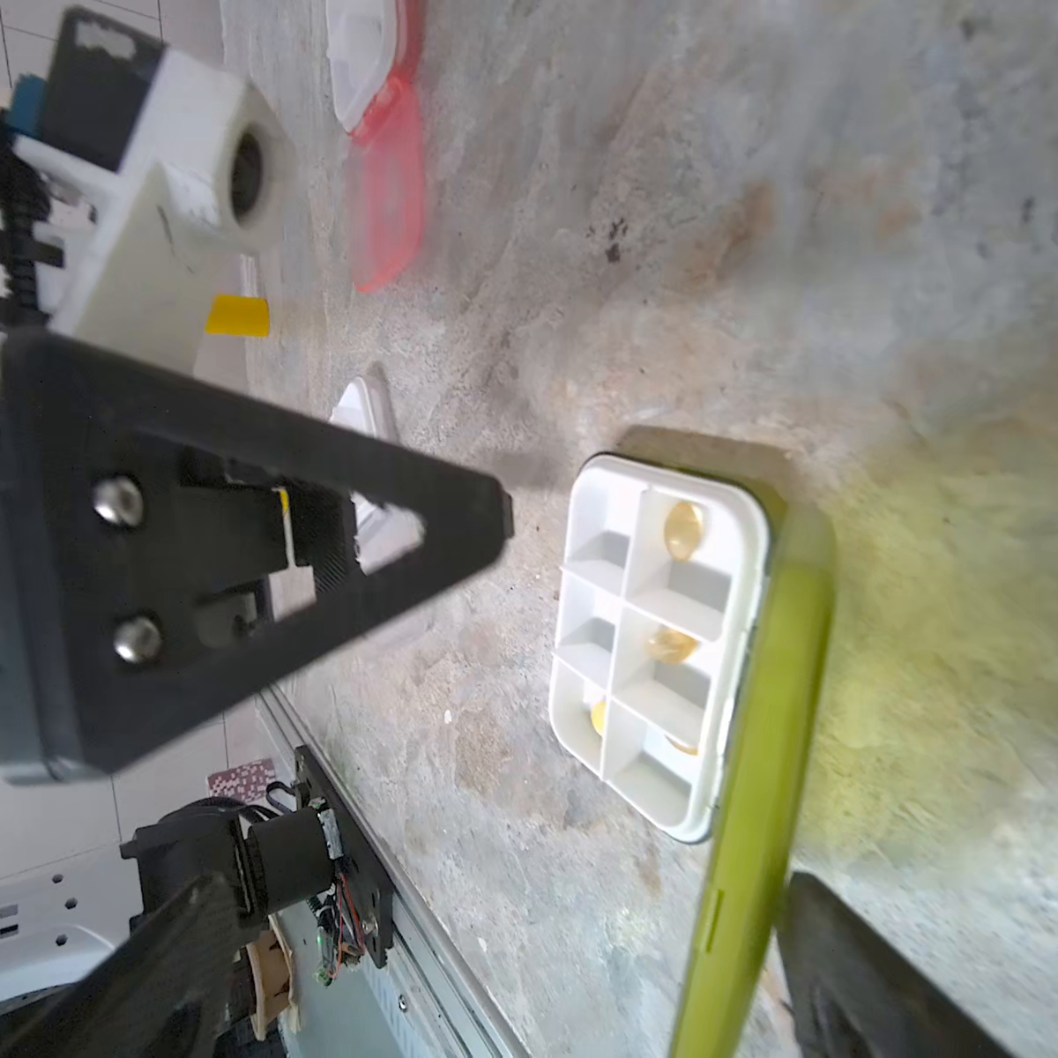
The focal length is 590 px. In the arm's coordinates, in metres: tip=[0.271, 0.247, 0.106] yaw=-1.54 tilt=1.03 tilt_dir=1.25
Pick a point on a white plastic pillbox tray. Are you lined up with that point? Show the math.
White plastic pillbox tray: pixel (630, 592)
Going straight down, the gripper lands at: (822, 749)
Error right in the picture ≈ -0.053 m
Error up in the picture ≈ 0.029 m
Picture right, in the arm's axes = (cos(yaw), sin(yaw)) = (cos(-1.54), sin(-1.54)) = (0.031, -1.000)
Picture up, in the arm's axes = (-sin(yaw), cos(yaw)) = (1.000, 0.031)
Move = error right × picture right + error up × picture up = -0.053 × (0.031, -1.000) + 0.029 × (1.000, 0.031) = (0.027, 0.054) m
New position = tip + move = (0.271, 0.247) + (0.027, 0.054) = (0.298, 0.301) m
Length of the move = √(0.027² + 0.054²) = 0.060 m
Lined up (within 0.02 m)? 0.060 ≥ 0.02, so no
